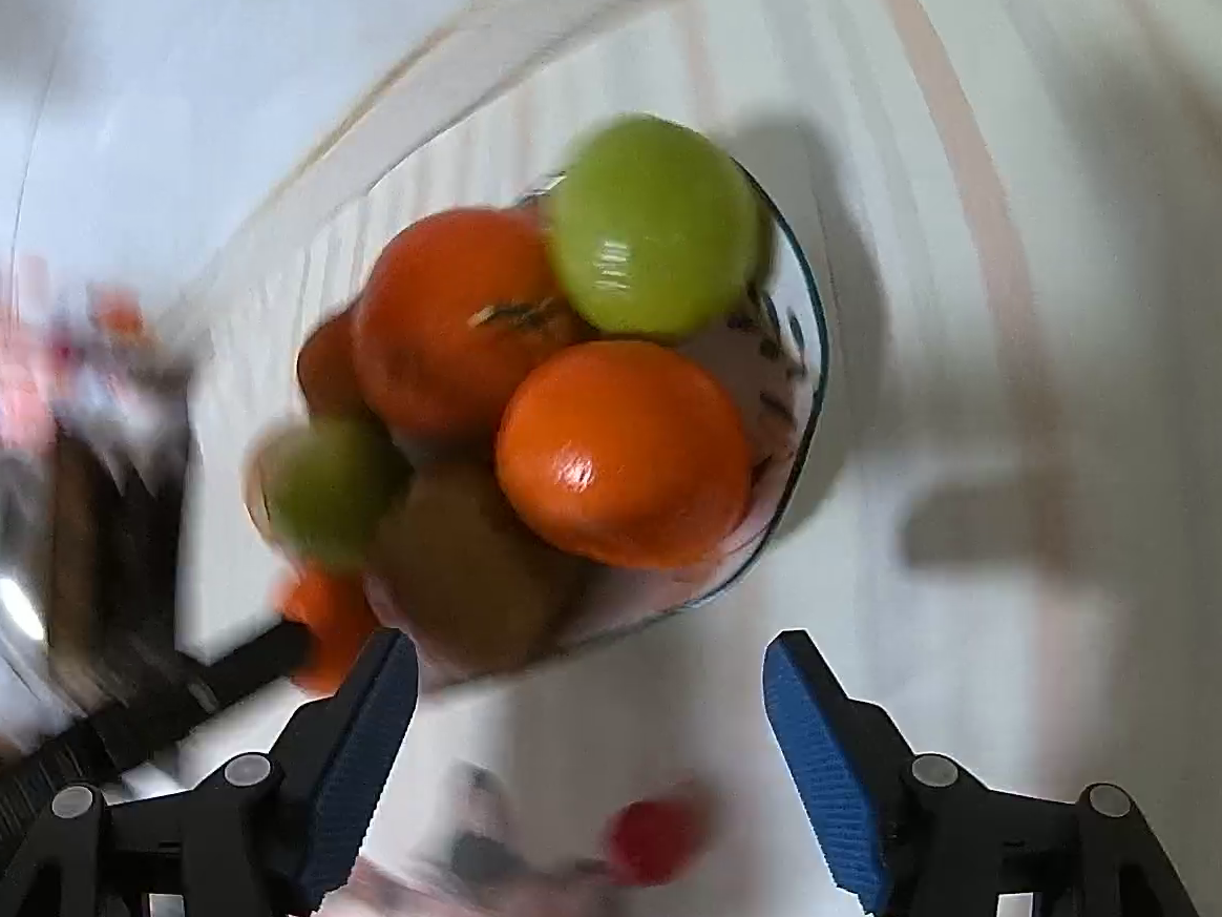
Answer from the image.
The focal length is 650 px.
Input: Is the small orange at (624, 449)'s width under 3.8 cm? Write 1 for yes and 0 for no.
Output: 0
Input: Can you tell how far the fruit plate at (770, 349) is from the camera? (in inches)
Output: 6.3
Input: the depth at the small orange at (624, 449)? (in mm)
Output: 139
